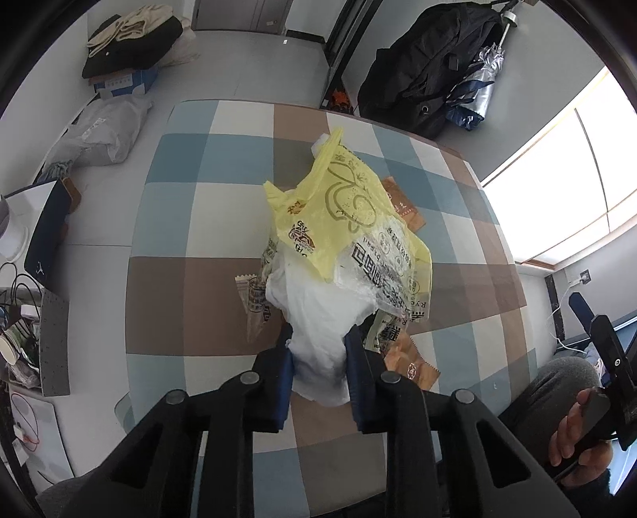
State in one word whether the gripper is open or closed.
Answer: Open
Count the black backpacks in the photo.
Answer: One backpack
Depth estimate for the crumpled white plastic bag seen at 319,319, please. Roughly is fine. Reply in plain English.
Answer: Close to 10 cm.
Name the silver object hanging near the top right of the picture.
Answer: It is a folded silver umbrella.
